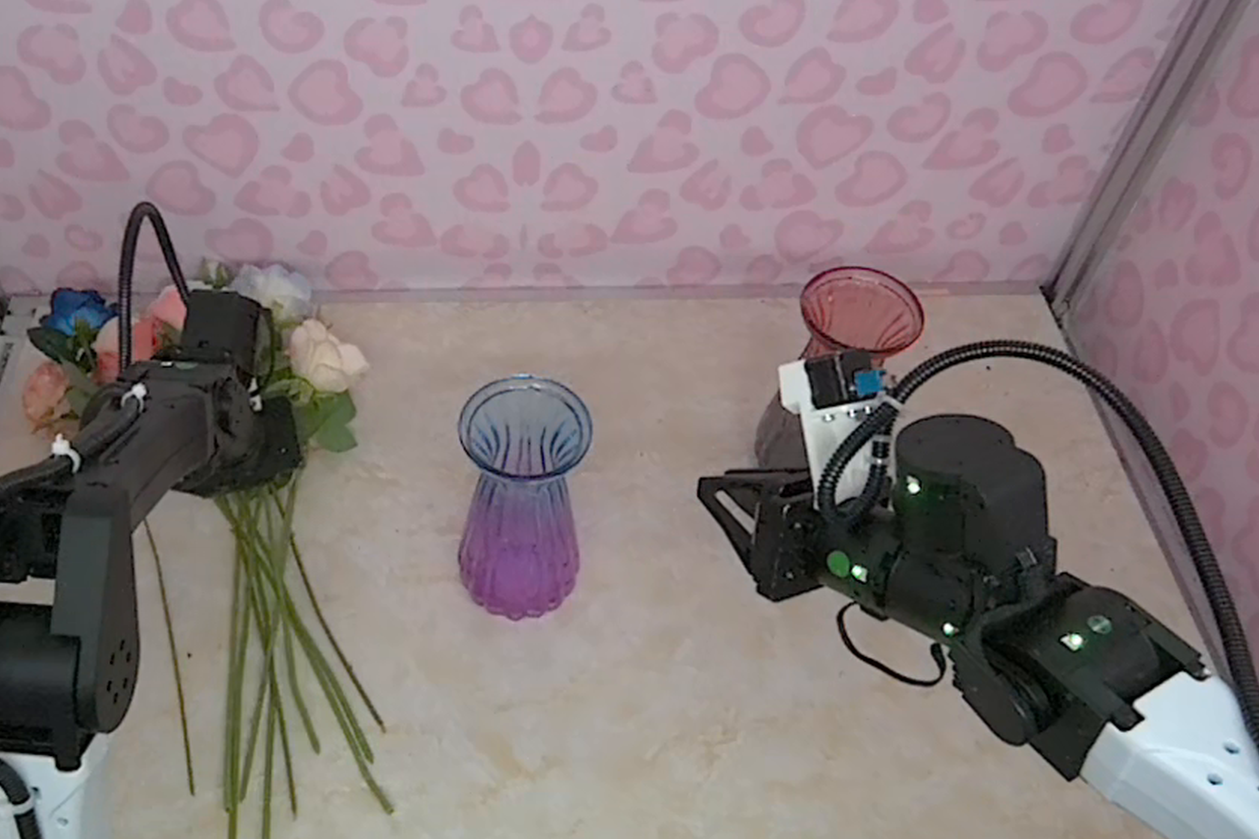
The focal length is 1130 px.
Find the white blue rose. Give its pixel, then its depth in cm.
(297, 283), 114.4 cm
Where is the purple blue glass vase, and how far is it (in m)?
(524, 437), 0.895 m
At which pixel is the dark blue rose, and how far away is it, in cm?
(73, 312), 108.9 cm
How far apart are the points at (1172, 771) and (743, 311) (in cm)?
77.7
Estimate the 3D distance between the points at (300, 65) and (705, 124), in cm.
39.7
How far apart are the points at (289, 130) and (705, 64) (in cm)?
40.4
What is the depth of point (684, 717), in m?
0.926
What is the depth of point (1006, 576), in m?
0.561
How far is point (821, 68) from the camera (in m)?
1.065
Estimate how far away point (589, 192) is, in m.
1.169
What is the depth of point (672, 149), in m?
1.128
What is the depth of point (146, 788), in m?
0.894
